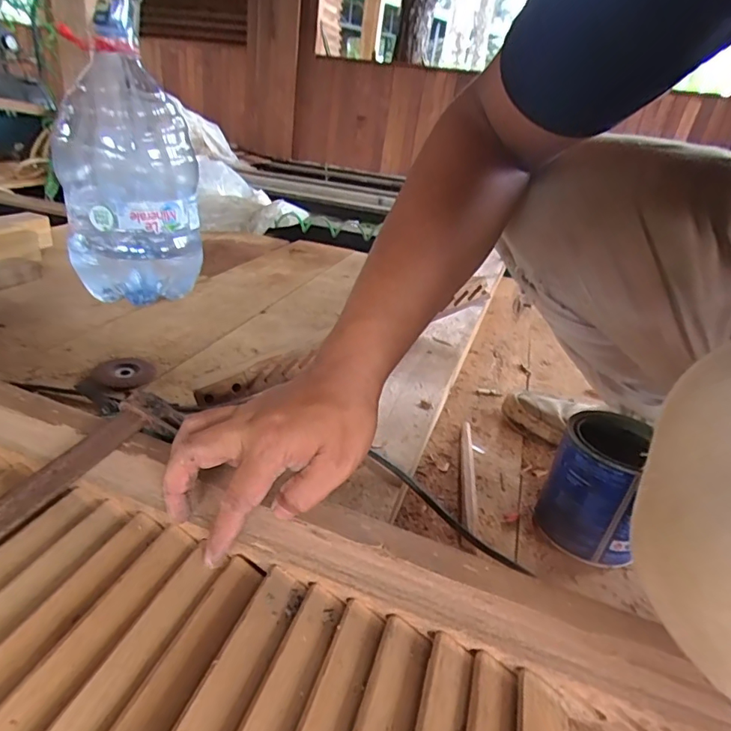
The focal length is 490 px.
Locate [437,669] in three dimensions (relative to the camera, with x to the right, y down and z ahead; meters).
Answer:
(0.038, 0.166, 0.264)

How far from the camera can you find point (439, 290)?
1.210 feet

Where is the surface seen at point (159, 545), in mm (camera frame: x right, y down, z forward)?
(-131, 115, 299)

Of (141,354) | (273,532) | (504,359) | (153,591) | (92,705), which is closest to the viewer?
(92,705)

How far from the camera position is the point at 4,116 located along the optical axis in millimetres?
1792

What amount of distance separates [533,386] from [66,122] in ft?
2.98

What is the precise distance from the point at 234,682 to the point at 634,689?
21.7cm

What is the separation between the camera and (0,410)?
1.205ft

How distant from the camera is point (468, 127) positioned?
0.38 metres

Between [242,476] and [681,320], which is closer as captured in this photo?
[242,476]

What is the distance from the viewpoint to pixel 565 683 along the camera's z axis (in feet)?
0.90

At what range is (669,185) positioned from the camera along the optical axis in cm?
39.2

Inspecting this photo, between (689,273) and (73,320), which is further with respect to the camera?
(73,320)

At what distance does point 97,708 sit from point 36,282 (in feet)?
3.20

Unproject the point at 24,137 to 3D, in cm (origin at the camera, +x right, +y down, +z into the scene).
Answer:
(-137.5, -91.6, 190.9)

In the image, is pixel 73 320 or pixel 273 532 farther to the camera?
pixel 73 320

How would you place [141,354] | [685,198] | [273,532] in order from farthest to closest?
[141,354] > [685,198] > [273,532]

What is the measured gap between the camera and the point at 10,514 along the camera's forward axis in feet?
0.92

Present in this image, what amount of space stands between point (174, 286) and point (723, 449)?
973mm

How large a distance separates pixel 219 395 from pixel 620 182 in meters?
0.49

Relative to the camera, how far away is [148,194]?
39.95 inches

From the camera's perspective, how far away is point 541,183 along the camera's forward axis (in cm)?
41.2
